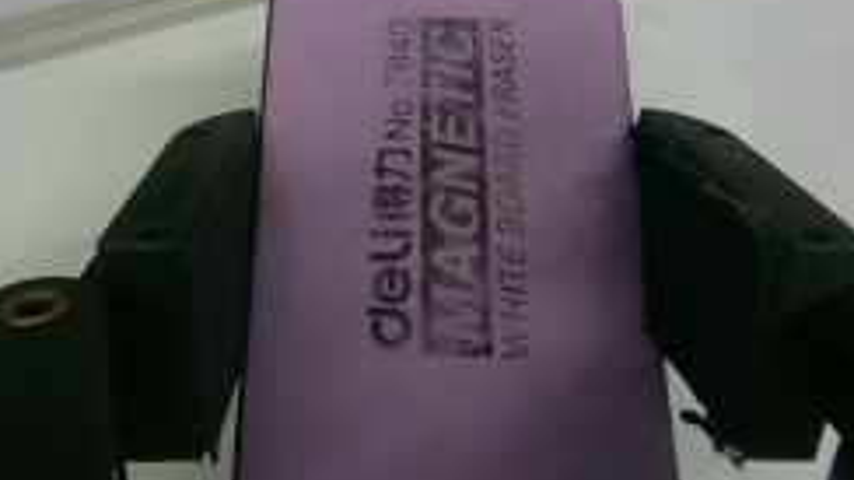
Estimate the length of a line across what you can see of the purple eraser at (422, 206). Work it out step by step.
Physical size: about 4.4 cm
Edge pixels: (260, 206), (635, 206)
Size in pixels = 635 - 260 = 375 px
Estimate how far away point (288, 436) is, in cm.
7.9
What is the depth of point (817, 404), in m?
0.070
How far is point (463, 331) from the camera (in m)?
0.083
